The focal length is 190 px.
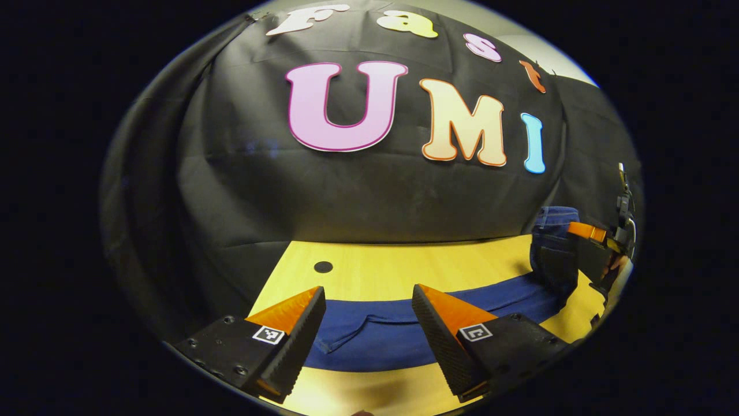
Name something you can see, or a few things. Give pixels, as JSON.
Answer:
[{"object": "creased black cloth wall", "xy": [369, 196]}, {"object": "smooth yellow wooden bench", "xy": [392, 271]}]

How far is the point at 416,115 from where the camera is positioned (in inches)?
15.12
